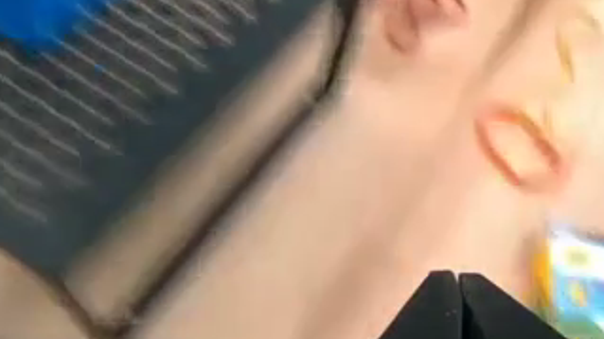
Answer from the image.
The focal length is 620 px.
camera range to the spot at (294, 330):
33 cm
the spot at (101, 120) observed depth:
23 cm
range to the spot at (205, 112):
23 cm
